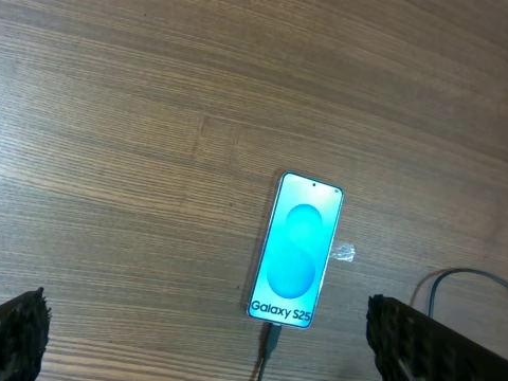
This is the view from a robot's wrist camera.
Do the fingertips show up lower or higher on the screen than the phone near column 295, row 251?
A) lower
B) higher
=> A
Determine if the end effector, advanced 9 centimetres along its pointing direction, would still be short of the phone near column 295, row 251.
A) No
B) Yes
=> B
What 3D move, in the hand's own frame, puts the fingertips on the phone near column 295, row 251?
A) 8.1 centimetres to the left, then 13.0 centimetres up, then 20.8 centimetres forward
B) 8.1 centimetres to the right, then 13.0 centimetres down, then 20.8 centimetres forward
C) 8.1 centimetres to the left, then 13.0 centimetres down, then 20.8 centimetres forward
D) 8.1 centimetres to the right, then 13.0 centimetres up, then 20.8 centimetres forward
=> B
